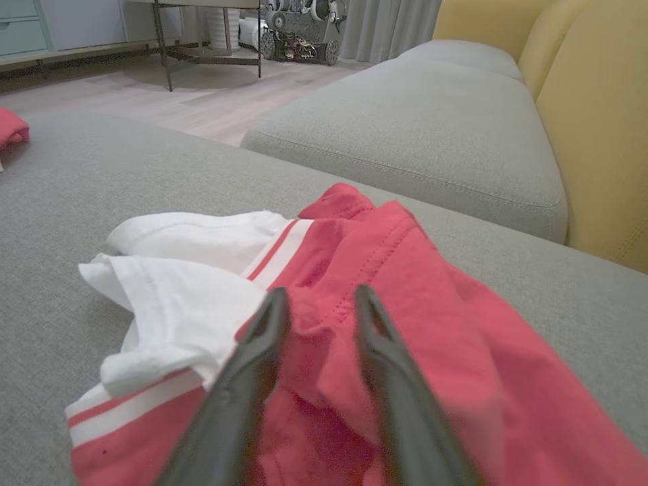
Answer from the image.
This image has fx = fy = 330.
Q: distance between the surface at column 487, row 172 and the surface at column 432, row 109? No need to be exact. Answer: They're about 22 cm apart.
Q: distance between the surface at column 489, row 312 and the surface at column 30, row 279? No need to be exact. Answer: They're about 26 cm apart.
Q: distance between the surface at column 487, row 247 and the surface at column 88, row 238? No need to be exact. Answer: They're about 31 cm apart.
